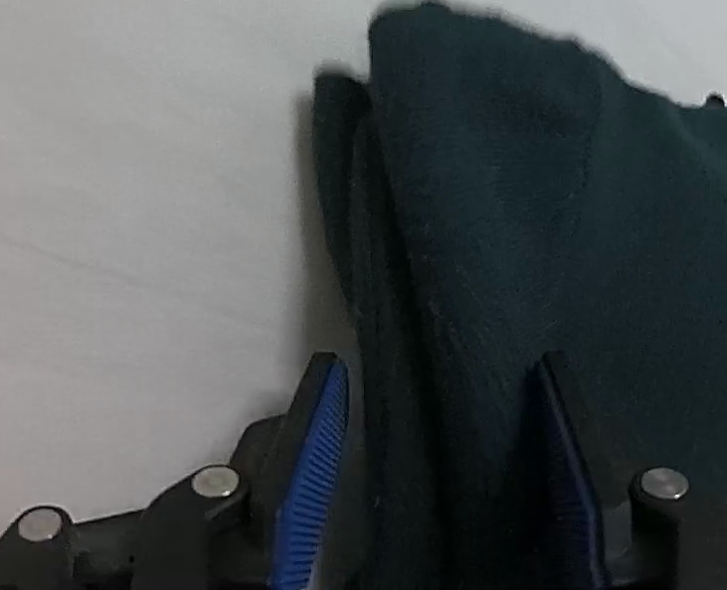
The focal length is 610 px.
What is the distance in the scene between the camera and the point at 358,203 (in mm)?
142

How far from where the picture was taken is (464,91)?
0.495 ft

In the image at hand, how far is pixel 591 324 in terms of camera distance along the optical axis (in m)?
0.153

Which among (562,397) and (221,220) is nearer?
(562,397)

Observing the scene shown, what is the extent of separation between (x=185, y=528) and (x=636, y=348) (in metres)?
0.128

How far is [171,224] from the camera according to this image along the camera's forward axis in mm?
147

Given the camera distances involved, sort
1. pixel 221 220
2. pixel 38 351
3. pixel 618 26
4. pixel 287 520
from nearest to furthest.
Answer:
1. pixel 287 520
2. pixel 38 351
3. pixel 221 220
4. pixel 618 26

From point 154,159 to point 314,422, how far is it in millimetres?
87

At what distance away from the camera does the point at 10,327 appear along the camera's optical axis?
121 millimetres

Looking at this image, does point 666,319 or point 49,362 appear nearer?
point 49,362

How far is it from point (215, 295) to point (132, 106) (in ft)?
0.185

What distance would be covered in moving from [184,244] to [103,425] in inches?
1.92

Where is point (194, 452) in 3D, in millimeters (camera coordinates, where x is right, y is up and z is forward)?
(-39, -37, 133)

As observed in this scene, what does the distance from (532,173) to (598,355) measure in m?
0.052

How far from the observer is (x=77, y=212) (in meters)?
0.137

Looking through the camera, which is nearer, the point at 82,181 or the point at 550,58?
the point at 82,181

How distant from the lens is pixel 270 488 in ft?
0.276

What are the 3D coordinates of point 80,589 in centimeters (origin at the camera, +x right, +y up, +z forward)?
(-3.9, -4.1, 6.9)

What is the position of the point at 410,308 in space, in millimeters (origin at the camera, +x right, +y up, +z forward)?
(10, -3, 130)

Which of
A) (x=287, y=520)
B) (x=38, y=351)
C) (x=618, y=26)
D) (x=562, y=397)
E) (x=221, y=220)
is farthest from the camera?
(x=618, y=26)

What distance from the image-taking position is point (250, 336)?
148 millimetres

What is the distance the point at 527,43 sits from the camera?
16.6cm

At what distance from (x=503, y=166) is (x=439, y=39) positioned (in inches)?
1.54
